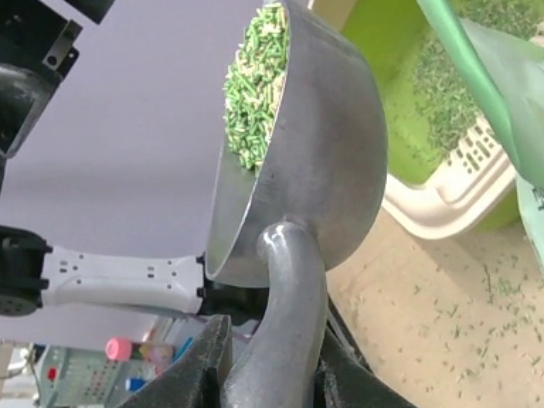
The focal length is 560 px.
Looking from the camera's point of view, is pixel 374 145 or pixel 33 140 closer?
pixel 374 145

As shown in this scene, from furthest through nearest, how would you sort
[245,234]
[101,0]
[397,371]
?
1. [397,371]
2. [101,0]
3. [245,234]

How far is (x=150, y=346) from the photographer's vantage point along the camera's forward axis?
1.08m

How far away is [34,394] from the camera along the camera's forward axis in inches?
65.15

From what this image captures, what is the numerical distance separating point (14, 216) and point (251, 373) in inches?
36.66

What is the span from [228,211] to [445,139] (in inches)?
18.99

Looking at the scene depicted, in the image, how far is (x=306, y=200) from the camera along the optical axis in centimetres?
14.0

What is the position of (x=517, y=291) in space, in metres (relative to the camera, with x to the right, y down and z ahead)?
(0.224, 0.079, 0.499)

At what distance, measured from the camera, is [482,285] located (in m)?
0.53

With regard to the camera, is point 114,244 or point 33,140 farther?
point 114,244

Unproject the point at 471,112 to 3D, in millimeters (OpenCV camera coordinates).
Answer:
(210, -95, 598)

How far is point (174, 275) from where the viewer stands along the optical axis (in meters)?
0.70

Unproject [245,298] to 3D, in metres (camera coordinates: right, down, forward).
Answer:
(-0.035, 0.125, 0.731)

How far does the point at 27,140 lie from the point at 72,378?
32.72 inches

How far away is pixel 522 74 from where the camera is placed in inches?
9.61

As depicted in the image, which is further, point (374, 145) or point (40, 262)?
point (40, 262)

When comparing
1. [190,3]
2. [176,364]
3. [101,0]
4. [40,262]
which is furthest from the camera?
[190,3]

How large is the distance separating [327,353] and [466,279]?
1.583 ft

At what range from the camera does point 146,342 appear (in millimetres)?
1128

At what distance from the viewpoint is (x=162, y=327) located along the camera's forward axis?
1140mm

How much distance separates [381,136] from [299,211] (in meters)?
0.03

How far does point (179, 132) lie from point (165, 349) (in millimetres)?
440

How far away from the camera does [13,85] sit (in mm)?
273
